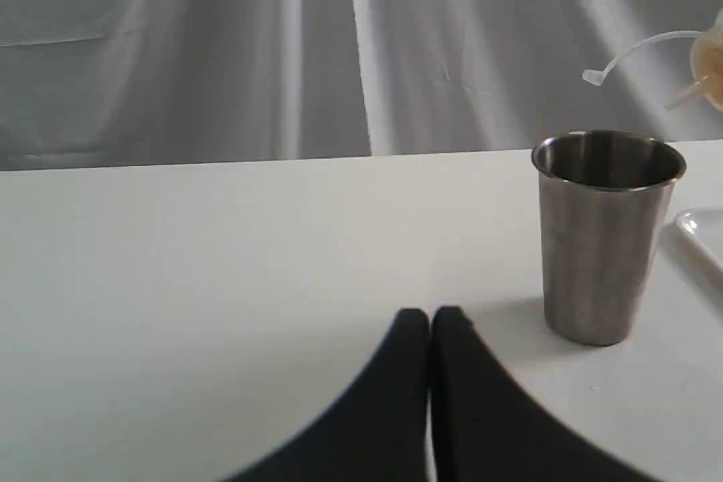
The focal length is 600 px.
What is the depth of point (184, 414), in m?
0.34
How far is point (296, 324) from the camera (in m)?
0.40
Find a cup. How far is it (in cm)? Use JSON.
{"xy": [605, 235], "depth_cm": 32.9}
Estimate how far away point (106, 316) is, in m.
0.42
